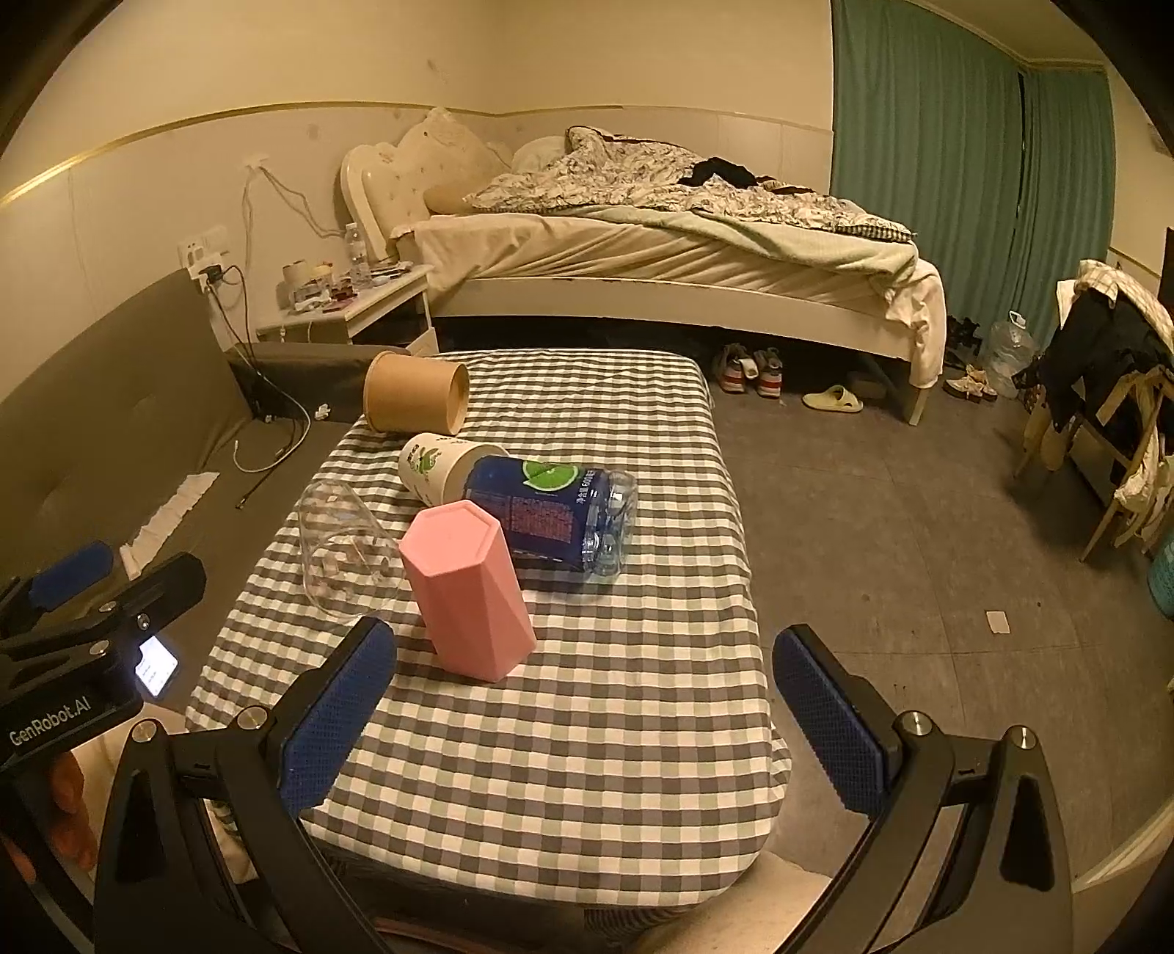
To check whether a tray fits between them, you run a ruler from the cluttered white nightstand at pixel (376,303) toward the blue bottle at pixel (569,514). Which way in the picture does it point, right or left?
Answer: right
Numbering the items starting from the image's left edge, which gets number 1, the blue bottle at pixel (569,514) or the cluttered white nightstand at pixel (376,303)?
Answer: the cluttered white nightstand
